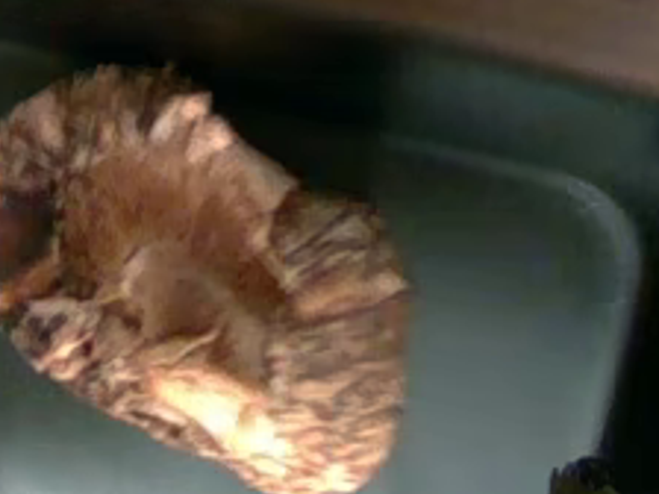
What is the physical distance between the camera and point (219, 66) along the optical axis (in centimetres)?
12.5

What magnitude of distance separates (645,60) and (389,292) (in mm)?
55

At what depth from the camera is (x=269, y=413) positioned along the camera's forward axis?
0.389ft

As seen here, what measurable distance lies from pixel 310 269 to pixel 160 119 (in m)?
0.026

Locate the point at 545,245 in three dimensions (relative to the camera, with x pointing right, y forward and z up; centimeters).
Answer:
(3.1, 14.4, 0.1)

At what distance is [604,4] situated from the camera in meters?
0.141

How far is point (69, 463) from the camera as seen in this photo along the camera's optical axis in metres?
0.137

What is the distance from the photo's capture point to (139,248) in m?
0.117

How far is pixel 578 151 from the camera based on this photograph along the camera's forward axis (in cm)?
13.5

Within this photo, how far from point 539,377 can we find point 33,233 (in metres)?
0.076

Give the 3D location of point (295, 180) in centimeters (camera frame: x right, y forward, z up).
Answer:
(-0.5, 12.3, 0.9)

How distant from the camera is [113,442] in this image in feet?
0.451

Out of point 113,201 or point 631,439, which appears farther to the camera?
point 631,439

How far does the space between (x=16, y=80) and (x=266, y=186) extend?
0.040 metres

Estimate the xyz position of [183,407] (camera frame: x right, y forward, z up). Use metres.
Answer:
(-0.018, 0.119, -0.020)

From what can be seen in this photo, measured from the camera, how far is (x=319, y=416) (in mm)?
120

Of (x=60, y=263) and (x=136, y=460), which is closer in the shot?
(x=60, y=263)

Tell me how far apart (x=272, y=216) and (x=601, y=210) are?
0.053m

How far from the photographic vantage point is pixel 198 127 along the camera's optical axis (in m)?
0.118
